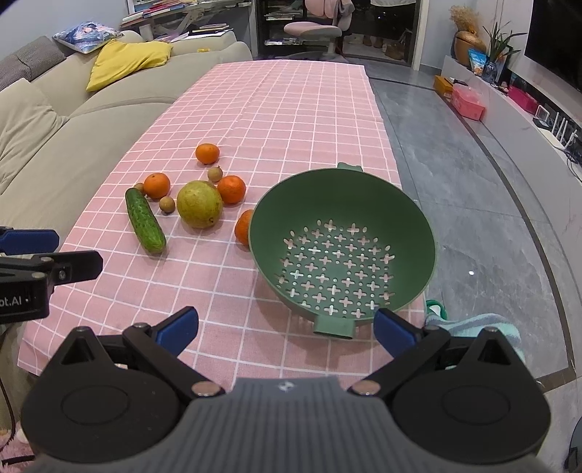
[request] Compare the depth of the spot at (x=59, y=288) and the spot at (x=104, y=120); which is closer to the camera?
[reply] spot at (x=59, y=288)
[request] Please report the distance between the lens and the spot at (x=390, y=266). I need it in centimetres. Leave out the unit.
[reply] 33.0
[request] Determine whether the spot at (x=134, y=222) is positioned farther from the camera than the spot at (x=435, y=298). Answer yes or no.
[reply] No.
